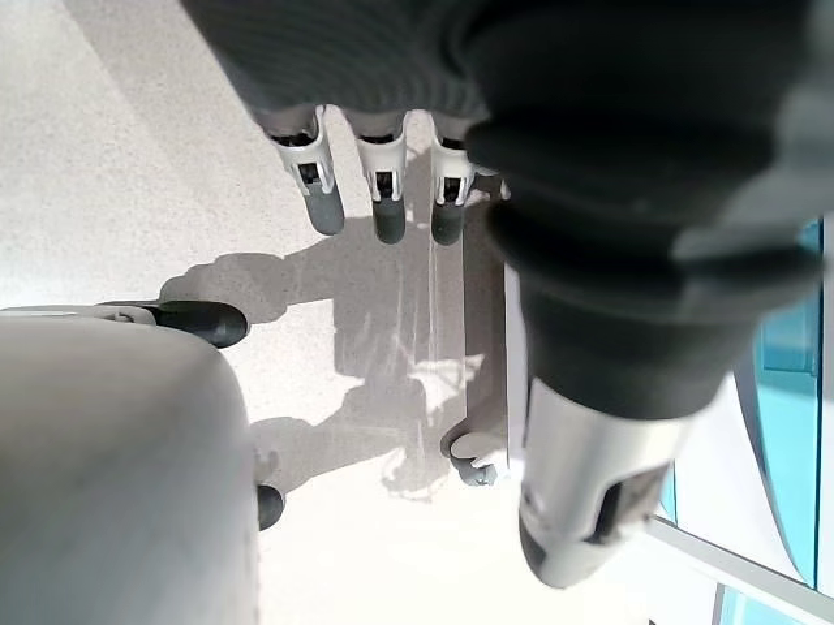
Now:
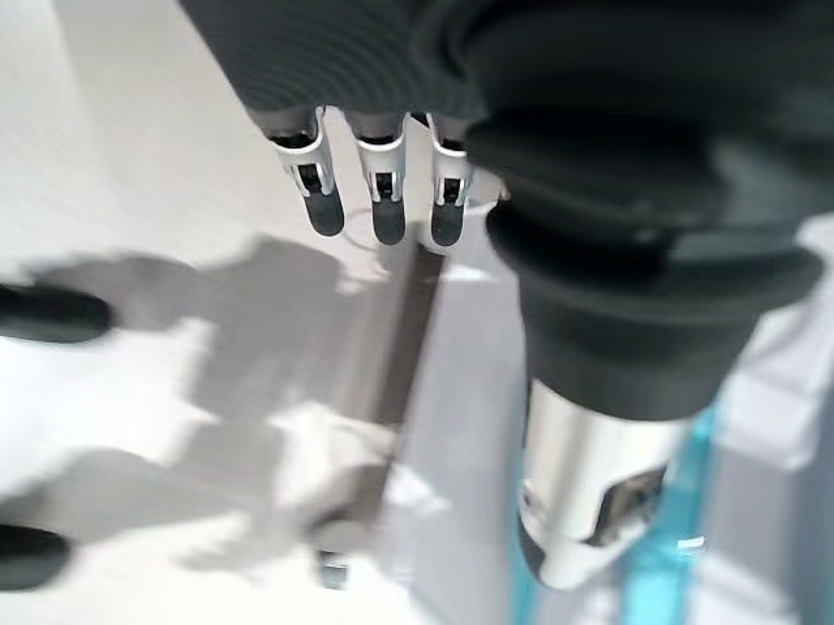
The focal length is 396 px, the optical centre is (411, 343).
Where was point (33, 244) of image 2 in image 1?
[147, 259]
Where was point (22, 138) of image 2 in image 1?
[107, 167]
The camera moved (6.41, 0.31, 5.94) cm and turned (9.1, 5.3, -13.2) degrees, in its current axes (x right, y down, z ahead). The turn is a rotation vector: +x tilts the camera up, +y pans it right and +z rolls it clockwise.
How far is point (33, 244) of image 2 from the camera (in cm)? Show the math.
Match in image 1: (147, 259)
Lens distortion: small
Without the rotation = (147, 259) rotated by (-9.1, -5.3, 13.2) degrees = (122, 256)
Parallax in x = 122 - 33 = 89 px
Pixels from centre = 122 - 411 = -289 px
Depth = (focal length * move right - pixels from centre * move ahead) / parallax = (396 * 6.41 - (-289) * 5.94) / 89 = (2538.36 - (-1716.66)) / 89 = 4255.02 / 89 = 47.8 cm
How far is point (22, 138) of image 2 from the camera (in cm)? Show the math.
Match in image 1: (107, 167)
Lens distortion: small
Without the rotation = (107, 167) rotated by (-9.1, -5.3, 13.2) degrees = (112, 161)
Parallax in x = 112 - 22 = 90 px
Pixels from centre = 112 - 411 = -299 px
Depth = (focal length * move right - pixels from centre * move ahead) / parallax = (396 * 6.41 - (-299) * 5.94) / 90 = (2538.36 - (-1776.06)) / 90 = 4314.42 / 90 = 47.9 cm
